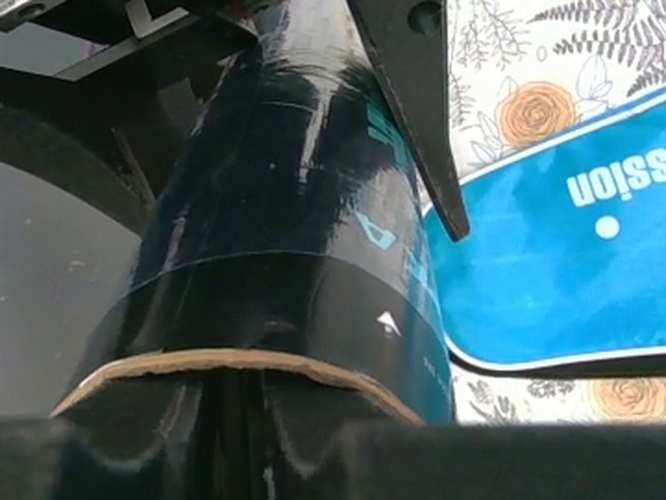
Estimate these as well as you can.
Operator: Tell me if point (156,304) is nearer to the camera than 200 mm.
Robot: Yes.
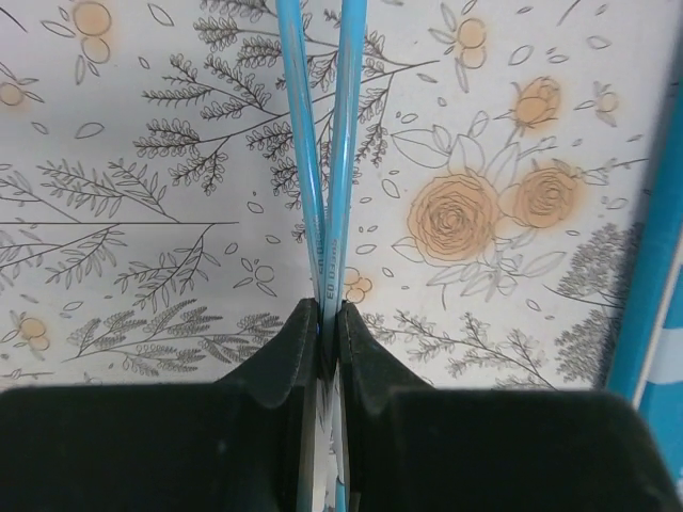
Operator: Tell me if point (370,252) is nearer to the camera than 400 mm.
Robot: Yes.
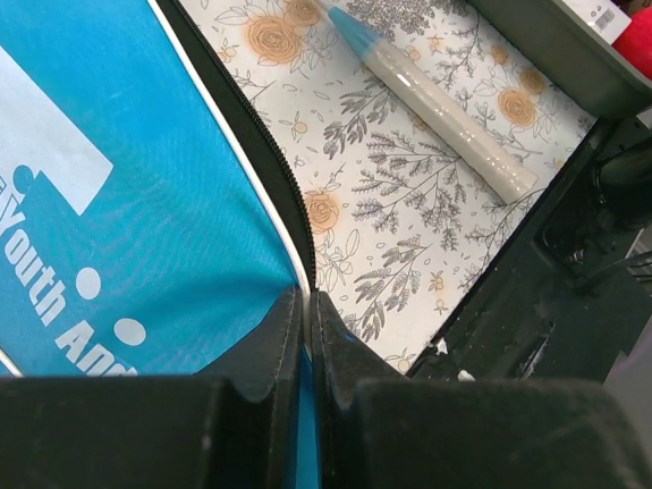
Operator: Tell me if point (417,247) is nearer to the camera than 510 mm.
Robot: Yes.
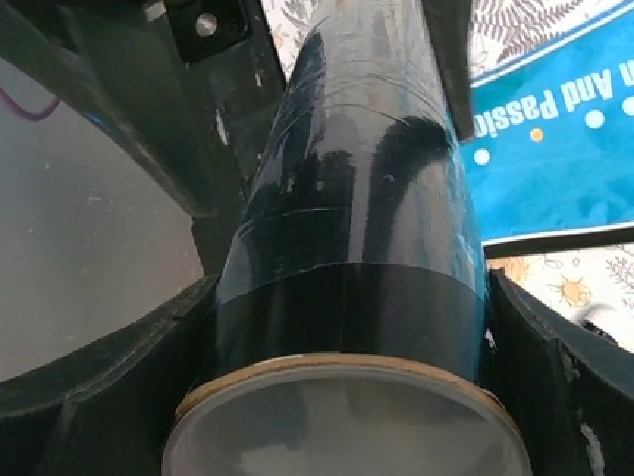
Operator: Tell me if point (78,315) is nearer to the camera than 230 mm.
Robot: No.
